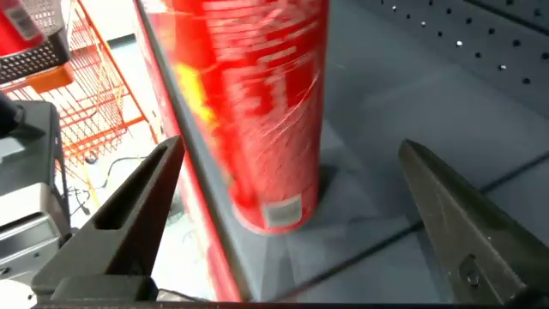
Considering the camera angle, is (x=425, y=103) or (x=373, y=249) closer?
(x=373, y=249)

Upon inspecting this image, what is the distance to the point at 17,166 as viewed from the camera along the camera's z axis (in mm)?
403

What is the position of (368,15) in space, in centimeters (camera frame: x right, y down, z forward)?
(12.3, -18.5, 37.2)

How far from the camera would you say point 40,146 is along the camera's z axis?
1.417 feet

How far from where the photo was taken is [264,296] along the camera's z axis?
0.175 meters

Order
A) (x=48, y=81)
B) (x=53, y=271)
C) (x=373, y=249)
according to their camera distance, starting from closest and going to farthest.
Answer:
(x=53, y=271)
(x=373, y=249)
(x=48, y=81)

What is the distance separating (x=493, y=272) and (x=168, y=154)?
105 millimetres

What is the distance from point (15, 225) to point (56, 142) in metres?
0.157

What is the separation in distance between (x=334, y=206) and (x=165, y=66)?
10.38 inches

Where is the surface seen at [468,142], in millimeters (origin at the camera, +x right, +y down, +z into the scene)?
(164, -10, 238)

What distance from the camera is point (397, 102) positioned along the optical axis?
0.890 ft

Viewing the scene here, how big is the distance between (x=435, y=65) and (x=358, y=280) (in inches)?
9.41

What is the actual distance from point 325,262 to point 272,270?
0.036m

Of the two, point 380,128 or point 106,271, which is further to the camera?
point 380,128

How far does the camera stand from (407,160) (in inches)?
4.44

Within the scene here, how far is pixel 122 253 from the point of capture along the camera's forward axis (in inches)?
2.79

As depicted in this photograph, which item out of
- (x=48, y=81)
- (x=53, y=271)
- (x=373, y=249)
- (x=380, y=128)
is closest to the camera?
(x=53, y=271)

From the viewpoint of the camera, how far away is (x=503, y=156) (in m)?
0.226

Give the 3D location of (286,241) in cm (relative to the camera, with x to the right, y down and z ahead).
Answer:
(0.8, 6.1, 19.7)

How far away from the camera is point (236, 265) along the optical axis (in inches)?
7.47

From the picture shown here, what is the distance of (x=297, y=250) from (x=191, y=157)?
0.125m

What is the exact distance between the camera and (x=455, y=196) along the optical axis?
0.281ft
